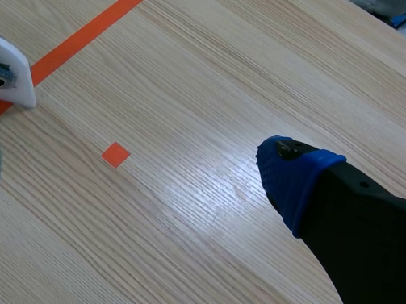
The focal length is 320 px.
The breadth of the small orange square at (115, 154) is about 20 mm.
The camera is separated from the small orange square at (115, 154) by 305 mm.
